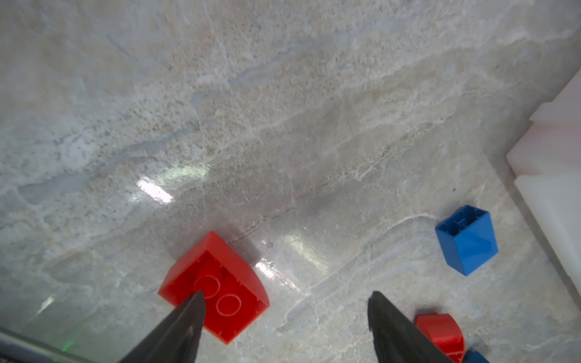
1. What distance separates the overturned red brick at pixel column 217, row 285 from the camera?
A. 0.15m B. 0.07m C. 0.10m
C
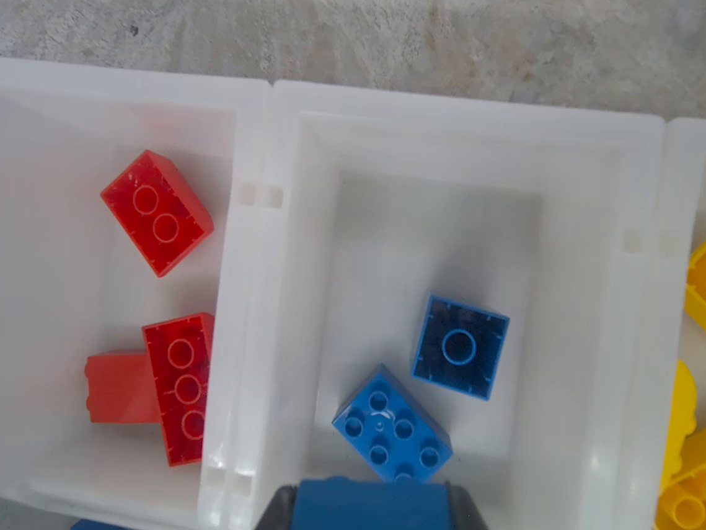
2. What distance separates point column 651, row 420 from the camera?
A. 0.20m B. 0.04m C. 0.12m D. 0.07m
C
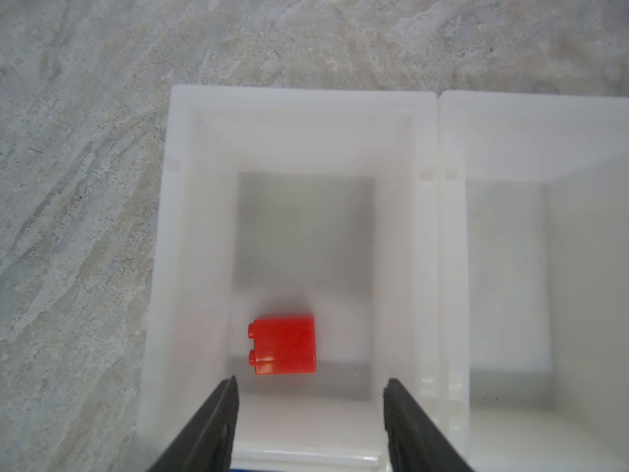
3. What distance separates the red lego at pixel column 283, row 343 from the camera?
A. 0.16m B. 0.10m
A
